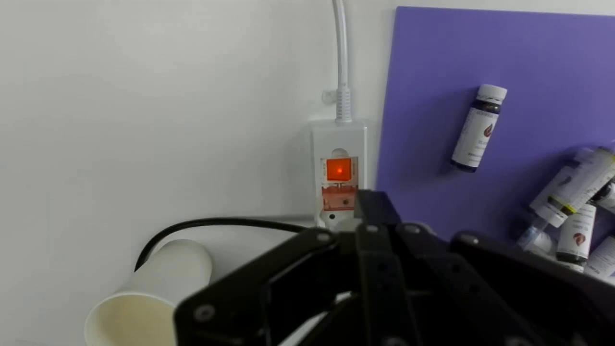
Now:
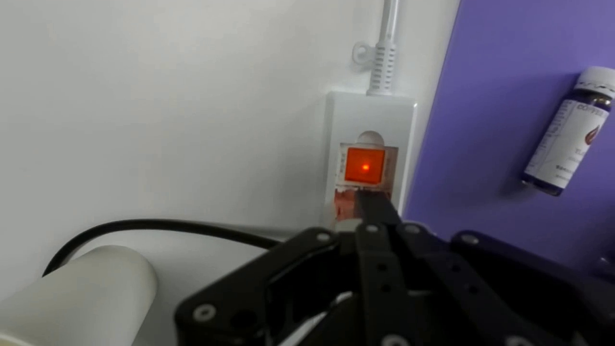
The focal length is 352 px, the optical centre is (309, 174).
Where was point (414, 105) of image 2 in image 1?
[364, 127]
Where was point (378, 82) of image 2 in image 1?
[341, 114]
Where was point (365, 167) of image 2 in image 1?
[339, 170]
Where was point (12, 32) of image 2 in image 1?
[99, 109]
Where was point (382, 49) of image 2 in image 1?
[340, 93]
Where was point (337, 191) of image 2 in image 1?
[323, 188]
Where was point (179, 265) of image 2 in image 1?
[226, 248]
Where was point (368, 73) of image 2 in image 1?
[334, 105]
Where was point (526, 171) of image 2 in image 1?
[452, 157]
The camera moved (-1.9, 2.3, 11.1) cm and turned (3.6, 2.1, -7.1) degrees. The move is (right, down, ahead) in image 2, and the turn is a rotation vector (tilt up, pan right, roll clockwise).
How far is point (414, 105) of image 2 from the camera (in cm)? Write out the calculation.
In image 1: (364, 127)
Lens distortion: small
Corrected for the turn = (364, 127) rotated by (-3.6, -2.1, 7.1) degrees = (355, 156)
Disparity in x = 355 − 414 = -59 px
Pixels from centre = 355 − 309 = 46 px
Depth = (focal length × move right − pixels from centre × move ahead) ÷ disparity = (352 × (-1.9) − 46 × 11.1) ÷ (-59) = (-668.8 − 510.6) ÷ (-59) = -1179.4 ÷ (-59) = 20.0 cm
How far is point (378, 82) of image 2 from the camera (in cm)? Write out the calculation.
In image 1: (341, 114)
Lens distortion: small
Corrected for the turn = (341, 114) rotated by (-3.6, -2.1, 7.1) degrees = (334, 140)
Disparity in y = 140 − 82 = 58 px
Pixels from centre = 140 − 174 = -34 px
Depth = (focal length × move down − pixels from centre × move ahead) ÷ disparity = (352 × 2.3 − (-34) × 11.1) ÷ 58 = (809.6 − (-377.4)) ÷ 58 = 1187 ÷ 58 = 20.5 cm
